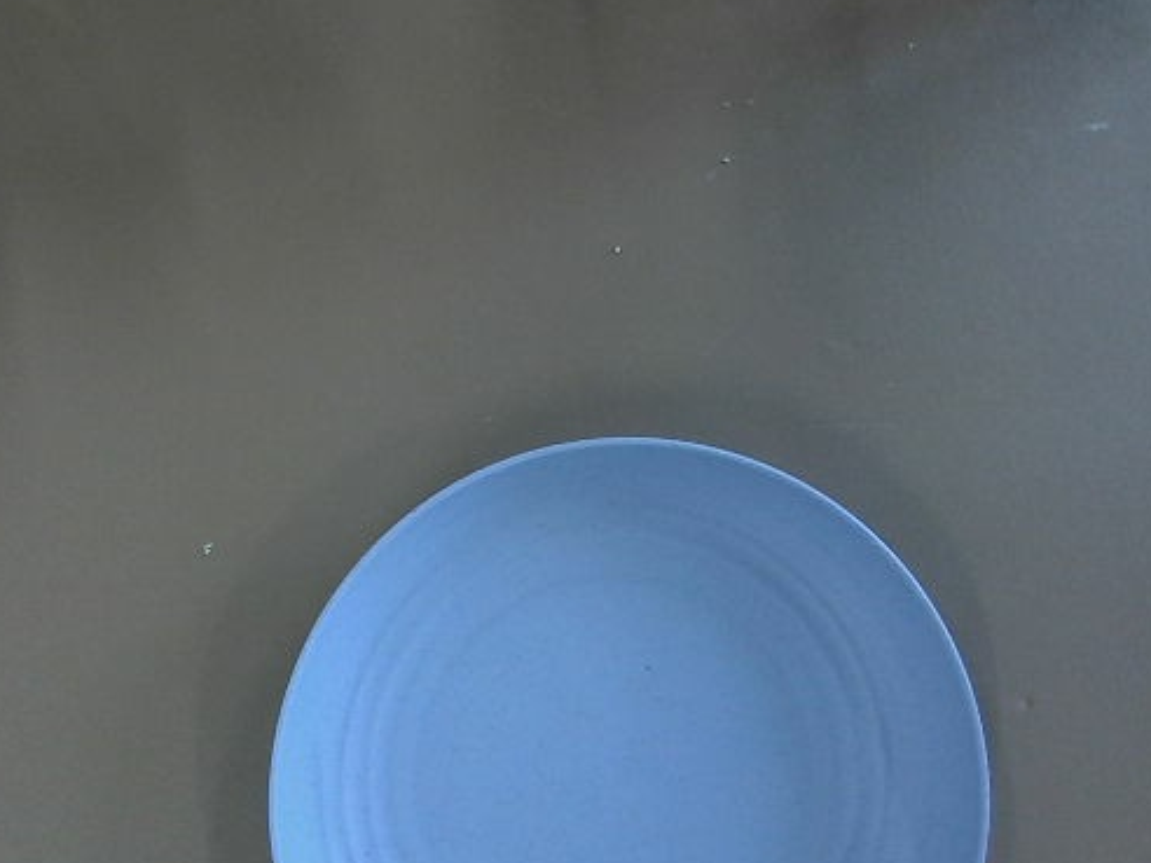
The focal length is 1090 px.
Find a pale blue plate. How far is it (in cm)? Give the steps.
Position in the image: (632, 730)
Endpoints: (279, 725), (979, 725)
Size in pixels = 979 - 279 = 700 px
Physical size ~ 22.6 cm
Depth = focal length * physical size / size in pixels = 1090 * 22.6 / 700 = 35.2 cm
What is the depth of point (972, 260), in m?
0.379
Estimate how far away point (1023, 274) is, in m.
0.379
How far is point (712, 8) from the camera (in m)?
0.381
